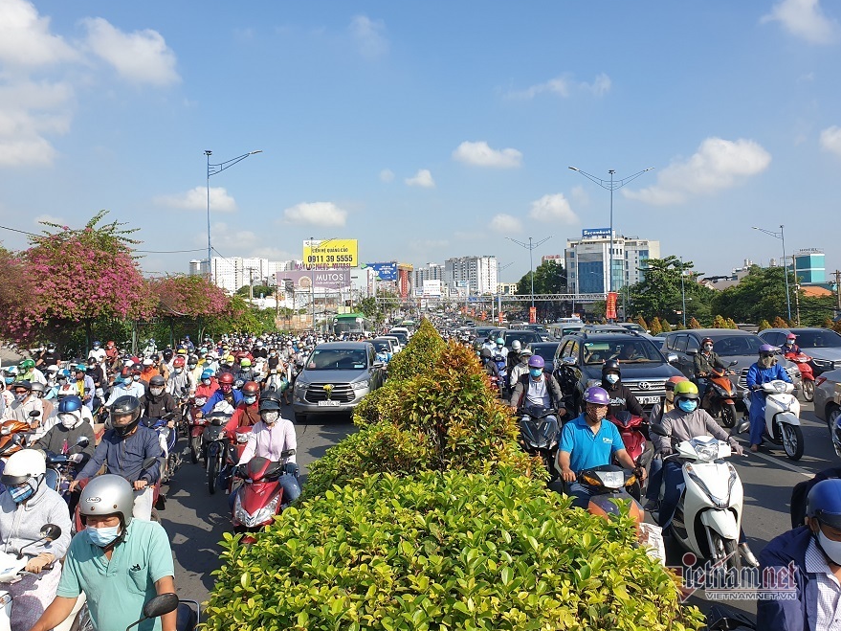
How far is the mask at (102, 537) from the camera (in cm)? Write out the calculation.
Opposite edges: (87, 534), (120, 533)
Physical span ≈ 15.9 cm
Span in the image = √((120 − 87)² + (534 − 533)²) = 33 px
Focal length ≈ 720 px
Distance from the camera = focal length × physical span / span in the image = 720 × 15.9 / 33 = 346.9 cm
